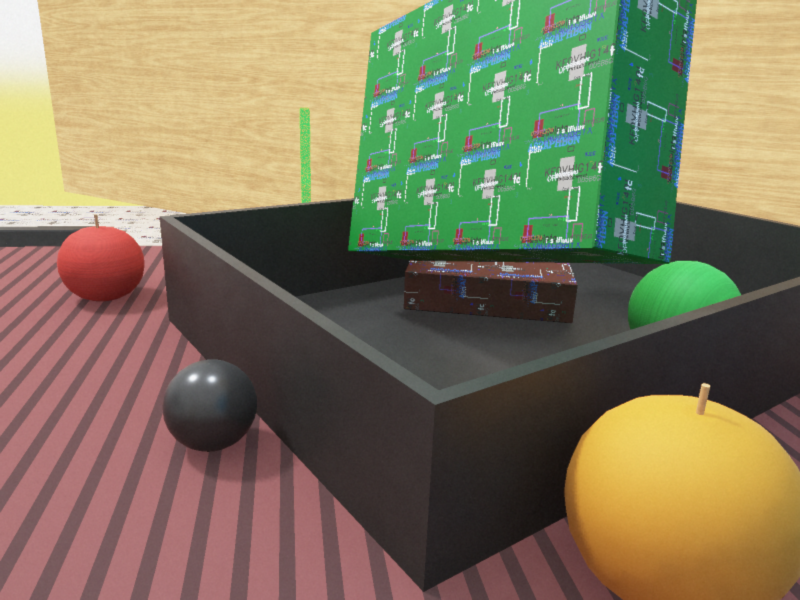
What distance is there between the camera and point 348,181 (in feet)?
12.385

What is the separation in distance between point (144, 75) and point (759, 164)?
3.733 m

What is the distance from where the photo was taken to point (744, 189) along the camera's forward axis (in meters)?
2.818

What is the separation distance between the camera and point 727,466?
7.49 inches

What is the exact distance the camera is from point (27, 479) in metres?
0.278

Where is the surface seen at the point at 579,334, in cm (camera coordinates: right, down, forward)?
(12.6, 2.4, 44.9)

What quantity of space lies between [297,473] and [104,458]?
0.090m

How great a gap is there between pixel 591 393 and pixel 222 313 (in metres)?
0.205

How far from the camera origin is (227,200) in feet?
13.995

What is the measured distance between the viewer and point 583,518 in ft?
0.689

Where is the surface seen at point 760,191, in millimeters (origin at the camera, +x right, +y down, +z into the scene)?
(1575, -474, 2791)

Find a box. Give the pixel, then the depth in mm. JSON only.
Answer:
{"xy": [524, 131], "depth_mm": 327}

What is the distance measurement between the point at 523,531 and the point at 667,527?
7.5 cm

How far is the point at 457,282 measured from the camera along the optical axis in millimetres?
469

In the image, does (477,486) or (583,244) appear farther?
(583,244)

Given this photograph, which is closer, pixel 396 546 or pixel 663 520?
pixel 663 520

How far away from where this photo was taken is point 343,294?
51.0 centimetres

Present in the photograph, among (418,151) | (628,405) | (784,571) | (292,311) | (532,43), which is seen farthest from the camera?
(418,151)
